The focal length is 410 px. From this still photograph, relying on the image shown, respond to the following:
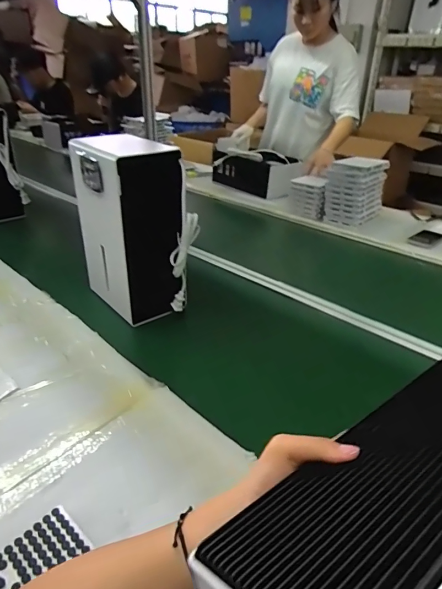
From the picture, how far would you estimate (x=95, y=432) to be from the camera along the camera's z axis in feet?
1.977

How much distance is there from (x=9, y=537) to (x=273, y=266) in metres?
0.998

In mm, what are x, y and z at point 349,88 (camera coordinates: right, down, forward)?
(513, -823, 1627)

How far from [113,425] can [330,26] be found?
169.1cm

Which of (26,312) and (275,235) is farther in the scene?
(275,235)

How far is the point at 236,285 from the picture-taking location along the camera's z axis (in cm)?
101.3

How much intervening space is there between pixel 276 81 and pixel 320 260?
996 mm

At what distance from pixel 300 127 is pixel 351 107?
0.737ft

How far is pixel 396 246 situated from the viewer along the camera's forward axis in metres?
1.202

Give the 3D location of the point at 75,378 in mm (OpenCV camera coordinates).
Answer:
(-251, 144, 701)

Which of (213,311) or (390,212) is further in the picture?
(390,212)

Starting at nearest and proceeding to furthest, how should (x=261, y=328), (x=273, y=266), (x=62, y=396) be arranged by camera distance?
(x=62, y=396) → (x=261, y=328) → (x=273, y=266)

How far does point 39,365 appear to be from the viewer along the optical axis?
2.409 ft

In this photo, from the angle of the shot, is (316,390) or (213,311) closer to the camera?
(316,390)

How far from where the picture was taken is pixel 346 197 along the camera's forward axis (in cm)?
132.0

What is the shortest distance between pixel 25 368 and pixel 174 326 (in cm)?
31.4

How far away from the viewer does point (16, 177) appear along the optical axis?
53.45 inches

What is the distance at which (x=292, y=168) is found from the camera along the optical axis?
1.634 metres

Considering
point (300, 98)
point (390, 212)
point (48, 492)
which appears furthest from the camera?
point (300, 98)

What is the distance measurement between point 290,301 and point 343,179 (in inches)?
22.47

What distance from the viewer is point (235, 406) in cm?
88.5

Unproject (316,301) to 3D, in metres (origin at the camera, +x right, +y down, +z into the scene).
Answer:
(0.221, 0.016, 0.949)

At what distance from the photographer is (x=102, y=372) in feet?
2.341
